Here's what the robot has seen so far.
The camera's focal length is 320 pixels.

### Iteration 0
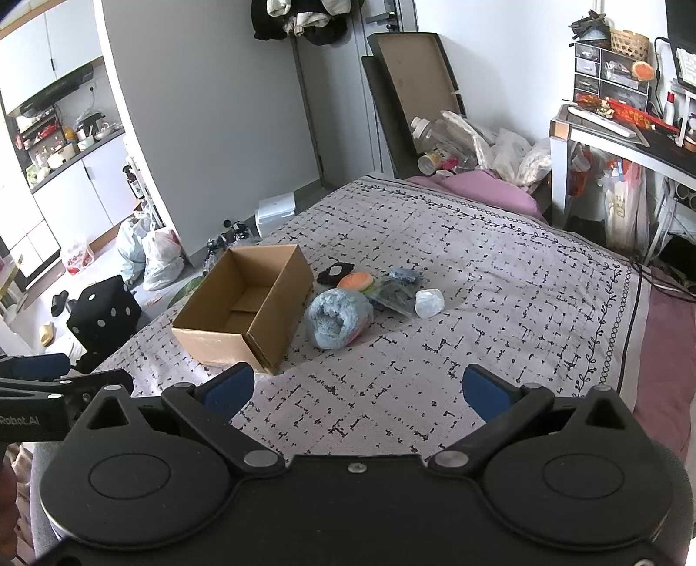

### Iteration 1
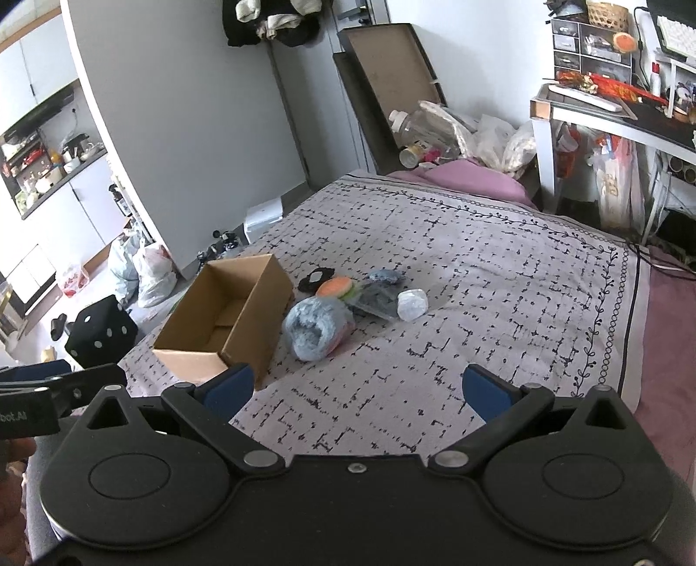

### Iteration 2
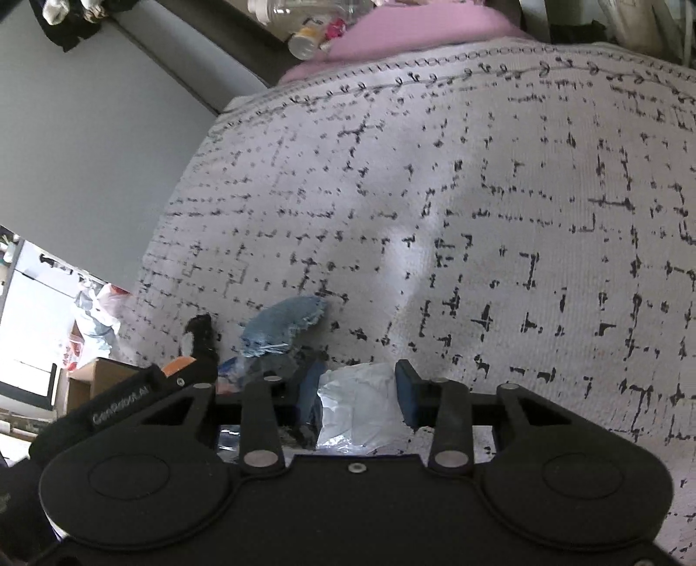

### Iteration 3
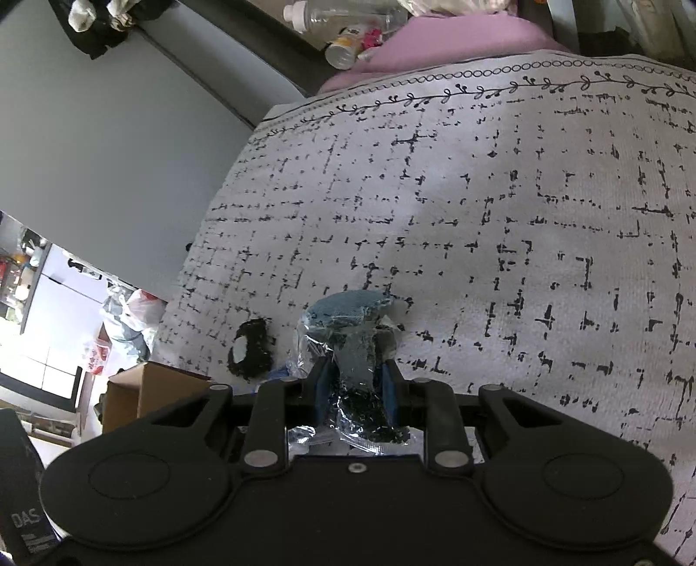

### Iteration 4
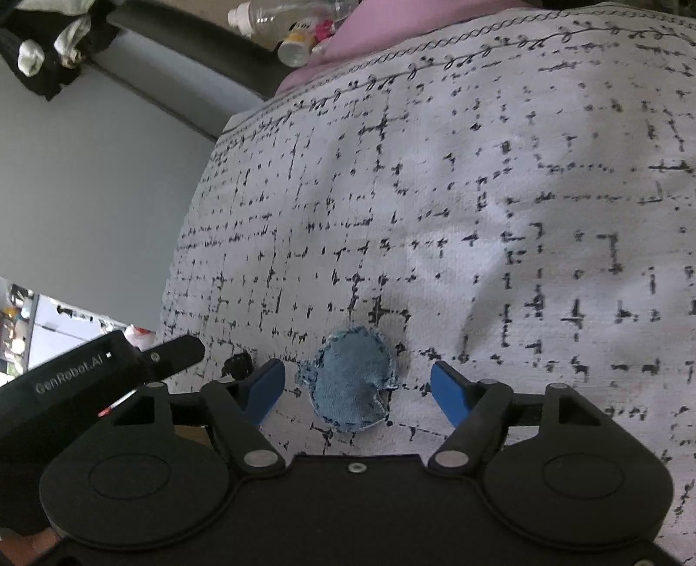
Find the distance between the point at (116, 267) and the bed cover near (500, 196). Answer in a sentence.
I get 1.350m.
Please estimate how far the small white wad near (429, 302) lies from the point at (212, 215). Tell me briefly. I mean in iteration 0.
Roughly 1.383m.
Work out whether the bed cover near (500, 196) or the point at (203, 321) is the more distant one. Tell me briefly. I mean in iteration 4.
The point at (203, 321), by depth.
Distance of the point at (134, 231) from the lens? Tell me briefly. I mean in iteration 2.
1.120m, roughly.
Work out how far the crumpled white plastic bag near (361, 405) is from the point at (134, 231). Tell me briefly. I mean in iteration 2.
Looks like 1.396m.
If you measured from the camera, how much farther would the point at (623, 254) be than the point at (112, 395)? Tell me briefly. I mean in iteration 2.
0.027m more distance.
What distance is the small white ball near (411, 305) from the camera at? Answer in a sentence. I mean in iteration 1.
The depth is 0.443m.
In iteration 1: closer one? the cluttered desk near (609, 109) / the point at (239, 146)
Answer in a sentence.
The cluttered desk near (609, 109) is closer to the camera.
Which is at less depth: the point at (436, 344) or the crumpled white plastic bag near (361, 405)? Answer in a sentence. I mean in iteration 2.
The crumpled white plastic bag near (361, 405) is closer.
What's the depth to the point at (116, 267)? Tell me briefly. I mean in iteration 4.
Depth: 1.031m.
